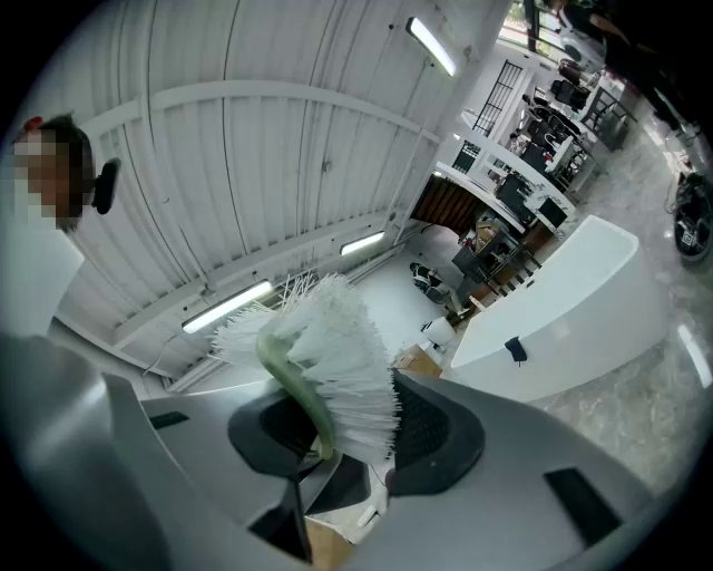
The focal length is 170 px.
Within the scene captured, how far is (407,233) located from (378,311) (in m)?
2.255

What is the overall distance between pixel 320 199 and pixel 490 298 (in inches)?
141.36

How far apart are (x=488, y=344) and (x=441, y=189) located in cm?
377.2

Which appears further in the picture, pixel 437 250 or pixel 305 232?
pixel 437 250

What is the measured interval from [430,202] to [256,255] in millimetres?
3895

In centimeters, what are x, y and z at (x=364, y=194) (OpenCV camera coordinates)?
(11.6, -144.6, 250.6)

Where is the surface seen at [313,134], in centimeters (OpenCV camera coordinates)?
(-42.5, -145.8, 128.4)

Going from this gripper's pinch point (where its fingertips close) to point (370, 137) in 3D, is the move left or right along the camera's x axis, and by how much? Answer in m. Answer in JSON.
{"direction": "right", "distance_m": 0.168}

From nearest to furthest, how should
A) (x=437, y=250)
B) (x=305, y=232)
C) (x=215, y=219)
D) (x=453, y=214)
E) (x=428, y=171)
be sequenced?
(x=215, y=219) < (x=305, y=232) < (x=428, y=171) < (x=453, y=214) < (x=437, y=250)

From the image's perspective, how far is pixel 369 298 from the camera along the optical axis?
3744 millimetres

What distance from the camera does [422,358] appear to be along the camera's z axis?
2412 mm

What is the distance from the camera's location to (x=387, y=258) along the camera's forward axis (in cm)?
424.9

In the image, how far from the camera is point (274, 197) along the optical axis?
1538 millimetres

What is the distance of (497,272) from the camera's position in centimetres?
262.4

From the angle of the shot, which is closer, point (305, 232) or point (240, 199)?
point (240, 199)

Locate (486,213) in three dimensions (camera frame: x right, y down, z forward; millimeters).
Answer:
(2836, -1577, 3027)

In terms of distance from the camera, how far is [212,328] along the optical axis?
2.025 metres

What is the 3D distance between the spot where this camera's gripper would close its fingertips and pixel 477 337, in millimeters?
1571

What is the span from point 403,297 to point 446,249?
1.963 metres

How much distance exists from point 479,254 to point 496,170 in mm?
4084

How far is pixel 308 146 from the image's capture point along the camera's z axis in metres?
1.353

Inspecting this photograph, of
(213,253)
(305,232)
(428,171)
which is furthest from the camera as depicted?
(428,171)

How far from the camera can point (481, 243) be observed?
2.754m

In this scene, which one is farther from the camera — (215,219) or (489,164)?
(489,164)

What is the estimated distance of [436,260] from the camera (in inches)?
167.29

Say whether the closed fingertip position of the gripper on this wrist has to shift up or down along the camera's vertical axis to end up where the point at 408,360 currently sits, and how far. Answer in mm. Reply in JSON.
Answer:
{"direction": "down", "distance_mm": 1082}

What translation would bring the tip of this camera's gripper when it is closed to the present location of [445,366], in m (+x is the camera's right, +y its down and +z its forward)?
(1.448, 1.287, 2.337)
